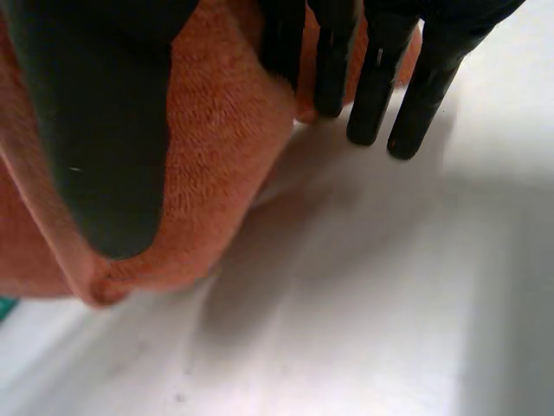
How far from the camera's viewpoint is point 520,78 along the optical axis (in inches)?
8.38

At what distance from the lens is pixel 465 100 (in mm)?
224

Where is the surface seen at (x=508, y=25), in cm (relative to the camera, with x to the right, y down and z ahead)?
(19.3, -14.8, 27.8)

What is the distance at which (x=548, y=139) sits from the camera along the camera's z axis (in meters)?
0.17

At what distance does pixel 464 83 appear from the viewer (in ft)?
0.79

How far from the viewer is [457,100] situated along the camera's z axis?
229 mm

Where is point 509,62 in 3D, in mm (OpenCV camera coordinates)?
(164, -99, 235)

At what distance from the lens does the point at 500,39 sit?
0.27 meters

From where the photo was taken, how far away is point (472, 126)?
0.660ft

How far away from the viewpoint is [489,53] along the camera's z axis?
25.9 centimetres

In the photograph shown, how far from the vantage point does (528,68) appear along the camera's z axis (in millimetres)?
219
